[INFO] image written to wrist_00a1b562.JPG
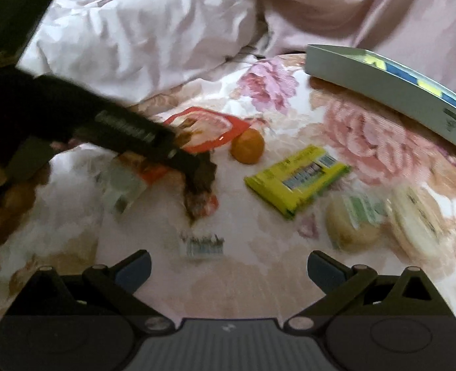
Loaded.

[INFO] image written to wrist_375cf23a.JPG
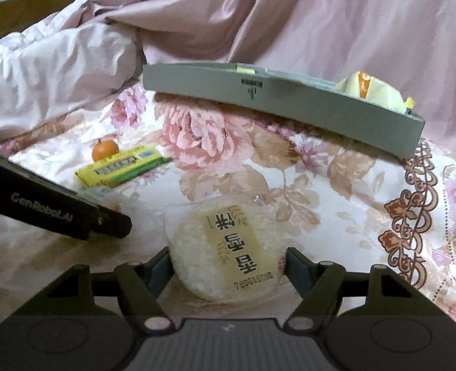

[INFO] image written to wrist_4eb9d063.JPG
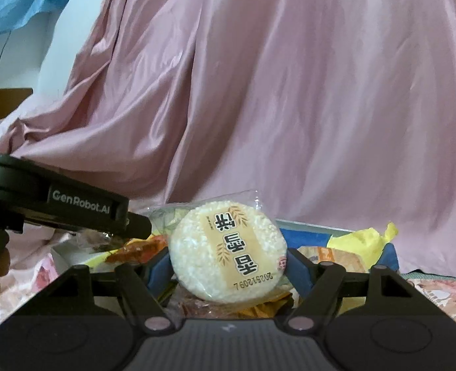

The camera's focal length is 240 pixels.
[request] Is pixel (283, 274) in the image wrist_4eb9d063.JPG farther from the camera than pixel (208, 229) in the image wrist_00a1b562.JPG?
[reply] Nope
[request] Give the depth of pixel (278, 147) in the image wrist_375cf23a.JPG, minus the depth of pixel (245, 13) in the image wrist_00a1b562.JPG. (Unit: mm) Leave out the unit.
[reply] -97
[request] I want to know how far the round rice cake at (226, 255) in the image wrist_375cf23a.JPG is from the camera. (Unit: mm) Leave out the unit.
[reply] 121
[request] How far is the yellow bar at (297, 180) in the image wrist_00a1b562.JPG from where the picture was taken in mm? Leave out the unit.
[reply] 213
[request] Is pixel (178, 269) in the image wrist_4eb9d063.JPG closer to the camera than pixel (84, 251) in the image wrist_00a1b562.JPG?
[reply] Yep
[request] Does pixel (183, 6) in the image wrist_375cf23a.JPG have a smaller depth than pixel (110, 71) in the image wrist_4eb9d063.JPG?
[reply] Yep
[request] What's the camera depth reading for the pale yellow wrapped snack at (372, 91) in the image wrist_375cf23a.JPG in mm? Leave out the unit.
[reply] 193
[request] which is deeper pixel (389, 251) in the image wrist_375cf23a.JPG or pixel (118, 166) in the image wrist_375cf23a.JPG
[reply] pixel (118, 166) in the image wrist_375cf23a.JPG
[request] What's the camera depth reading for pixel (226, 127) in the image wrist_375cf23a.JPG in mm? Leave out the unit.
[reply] 280
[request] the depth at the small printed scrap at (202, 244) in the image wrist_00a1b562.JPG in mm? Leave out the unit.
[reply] 177
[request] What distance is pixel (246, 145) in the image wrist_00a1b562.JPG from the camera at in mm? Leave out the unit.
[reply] 237
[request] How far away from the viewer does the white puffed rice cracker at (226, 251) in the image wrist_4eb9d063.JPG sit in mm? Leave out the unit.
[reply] 122
